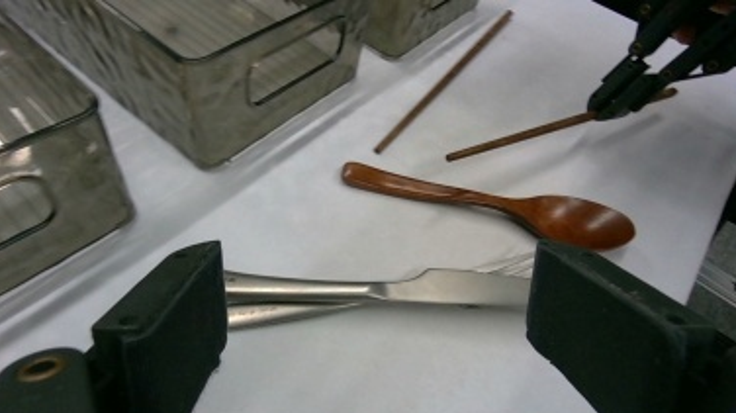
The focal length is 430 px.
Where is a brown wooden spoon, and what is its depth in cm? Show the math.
Position in the image: (574, 220)
Opposite edges: (348, 164), (633, 235)
Span in pixels = √((633 − 348)² + (235 − 164)²) = 294 px
Actual span ≈ 17.9 cm
Depth = focal length × actual span ÷ span in pixels = 430 × 17.9 ÷ 294 = 26.2 cm
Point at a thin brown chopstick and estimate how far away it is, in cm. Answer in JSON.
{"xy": [502, 22], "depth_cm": 40.8}
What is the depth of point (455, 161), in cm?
29.4
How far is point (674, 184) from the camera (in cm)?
31.7
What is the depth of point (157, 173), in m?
0.251
